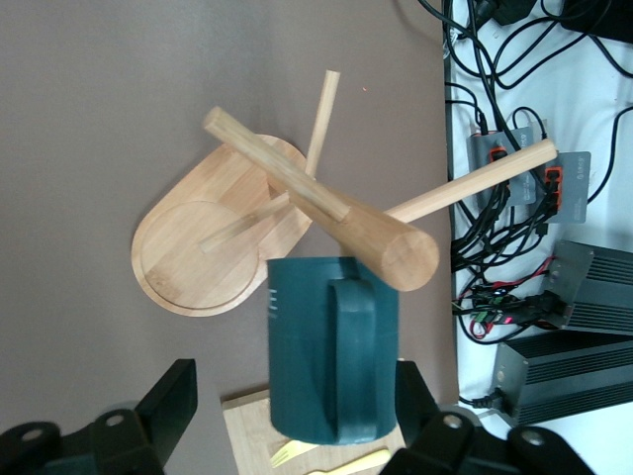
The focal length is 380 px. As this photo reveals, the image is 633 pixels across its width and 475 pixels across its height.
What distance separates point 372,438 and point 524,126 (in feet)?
1.499

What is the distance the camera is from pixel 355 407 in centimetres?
18.0

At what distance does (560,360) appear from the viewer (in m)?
0.549

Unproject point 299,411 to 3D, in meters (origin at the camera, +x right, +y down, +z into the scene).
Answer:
(-0.011, 0.088, 0.198)

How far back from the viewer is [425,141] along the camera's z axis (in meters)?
0.450

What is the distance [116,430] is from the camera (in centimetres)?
10.3

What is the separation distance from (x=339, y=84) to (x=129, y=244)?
27.5 cm

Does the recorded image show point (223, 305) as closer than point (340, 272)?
No

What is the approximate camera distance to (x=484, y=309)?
0.511 metres

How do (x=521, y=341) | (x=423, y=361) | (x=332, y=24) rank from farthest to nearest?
(x=521, y=341), (x=423, y=361), (x=332, y=24)

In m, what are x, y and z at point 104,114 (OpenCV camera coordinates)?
(-0.199, -0.118, 0.352)

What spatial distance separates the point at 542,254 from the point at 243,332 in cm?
43.3

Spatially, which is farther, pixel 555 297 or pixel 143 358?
pixel 555 297

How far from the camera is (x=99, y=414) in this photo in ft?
1.403

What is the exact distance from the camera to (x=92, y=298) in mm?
392

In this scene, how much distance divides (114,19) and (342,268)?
319 millimetres

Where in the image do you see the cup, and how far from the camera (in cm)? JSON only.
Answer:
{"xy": [330, 361], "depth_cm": 18.7}

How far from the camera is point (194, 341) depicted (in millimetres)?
436
